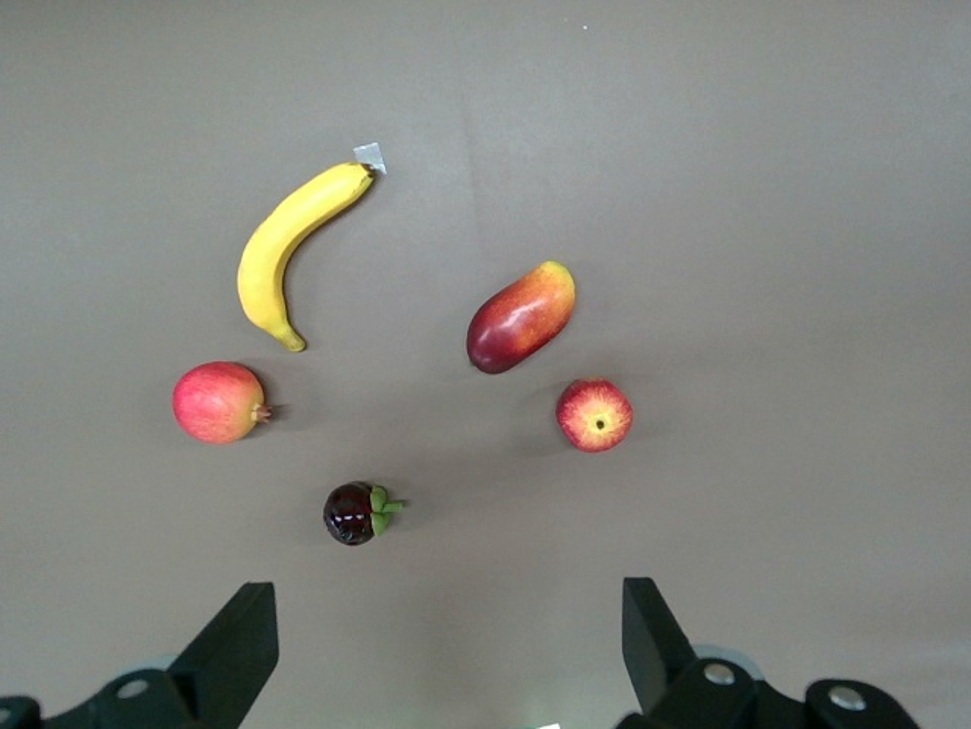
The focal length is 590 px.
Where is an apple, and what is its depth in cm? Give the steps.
Pixel: (592, 415)
Edges: (567, 388), (620, 441)
Size in the image = √((620 - 567)² + (441 - 388)²) = 75 px
True size ≈ 6.8 cm
Distance from the camera = focal length × true size / size in the image = 590 × 6.8 / 75 = 53.5 cm
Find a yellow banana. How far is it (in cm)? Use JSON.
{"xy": [290, 251], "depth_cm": 54.1}
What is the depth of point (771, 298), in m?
0.570
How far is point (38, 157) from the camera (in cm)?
54.2
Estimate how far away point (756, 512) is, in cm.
61.5
